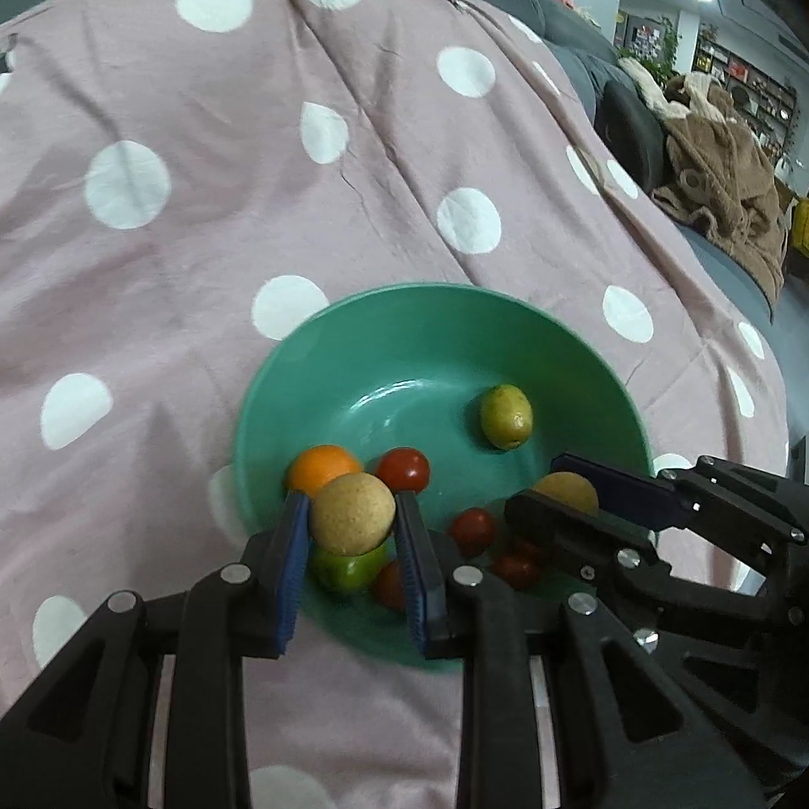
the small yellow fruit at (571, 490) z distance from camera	0.116 m
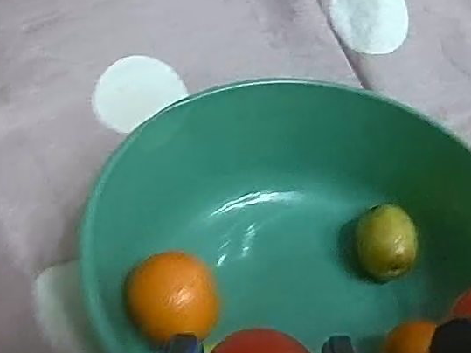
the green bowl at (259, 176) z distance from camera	0.309 m
